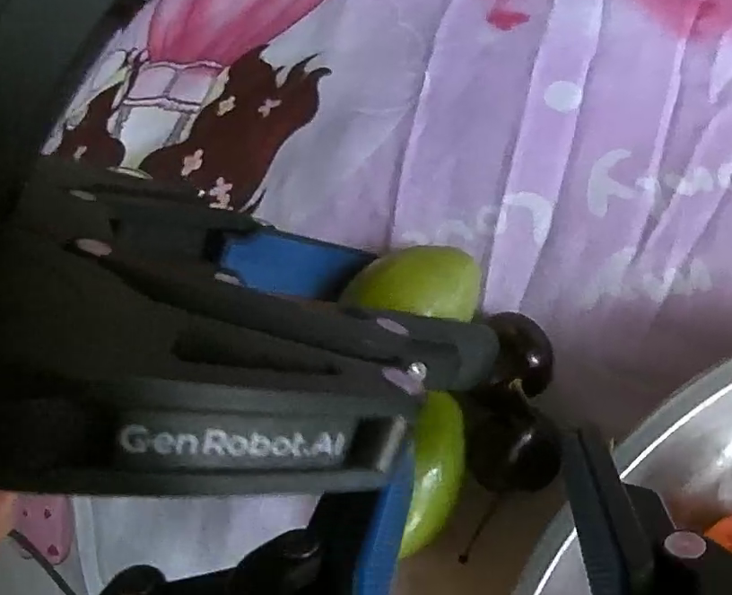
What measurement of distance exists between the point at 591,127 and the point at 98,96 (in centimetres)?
27.3

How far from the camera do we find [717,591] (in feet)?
0.175

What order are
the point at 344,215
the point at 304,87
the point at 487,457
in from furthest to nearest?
the point at 304,87 > the point at 344,215 > the point at 487,457

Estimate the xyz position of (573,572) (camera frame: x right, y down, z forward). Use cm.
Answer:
(5.3, 7.6, 13.0)

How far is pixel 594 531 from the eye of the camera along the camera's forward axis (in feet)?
0.257

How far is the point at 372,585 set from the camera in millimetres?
80

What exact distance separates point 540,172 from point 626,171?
31mm

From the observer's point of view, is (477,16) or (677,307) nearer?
(677,307)

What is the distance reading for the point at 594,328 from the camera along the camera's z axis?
16.4cm

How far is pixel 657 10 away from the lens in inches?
7.14

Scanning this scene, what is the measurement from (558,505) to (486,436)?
1.33 inches

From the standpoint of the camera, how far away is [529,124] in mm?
188

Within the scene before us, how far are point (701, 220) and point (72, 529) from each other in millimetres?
301

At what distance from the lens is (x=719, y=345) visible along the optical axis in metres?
0.148

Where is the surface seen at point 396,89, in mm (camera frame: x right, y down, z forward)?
(10, -84, 213)

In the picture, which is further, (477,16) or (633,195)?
(477,16)

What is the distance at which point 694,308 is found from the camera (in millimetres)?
153

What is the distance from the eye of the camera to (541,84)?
19.1 cm

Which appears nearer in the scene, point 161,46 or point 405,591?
point 405,591

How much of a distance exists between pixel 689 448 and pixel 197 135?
0.793ft

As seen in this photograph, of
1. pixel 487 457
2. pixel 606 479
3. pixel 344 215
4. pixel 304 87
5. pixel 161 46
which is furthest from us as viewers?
pixel 161 46

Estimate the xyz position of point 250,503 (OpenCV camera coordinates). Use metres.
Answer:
(-0.045, 0.076, 0.194)

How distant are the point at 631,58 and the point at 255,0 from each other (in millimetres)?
197
